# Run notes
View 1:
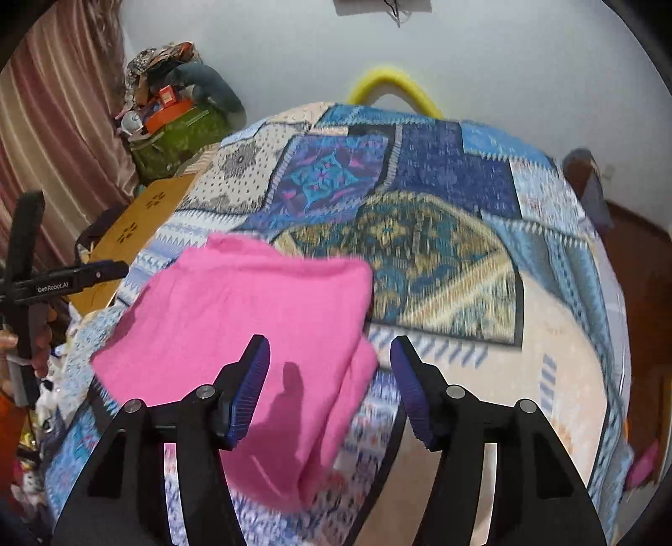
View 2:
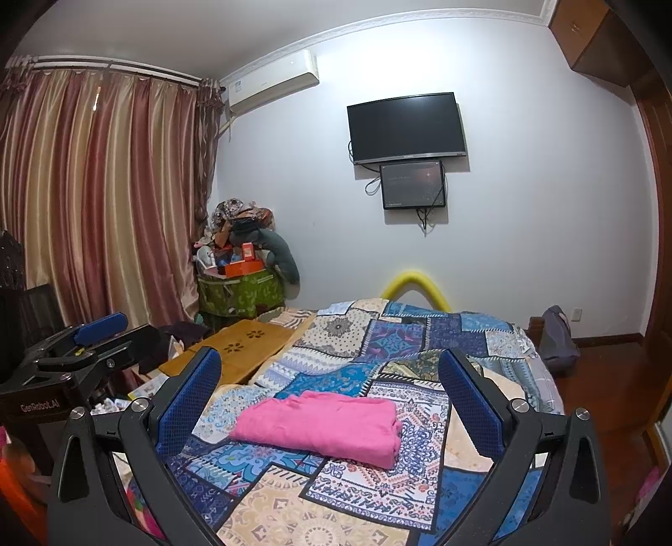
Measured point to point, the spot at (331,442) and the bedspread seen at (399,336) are 57.3 centimetres apart.
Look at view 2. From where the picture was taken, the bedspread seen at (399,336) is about 83.5 centimetres away.
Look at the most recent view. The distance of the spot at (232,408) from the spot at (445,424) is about 45.2 centimetres.
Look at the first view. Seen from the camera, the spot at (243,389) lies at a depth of 7.9 centimetres.
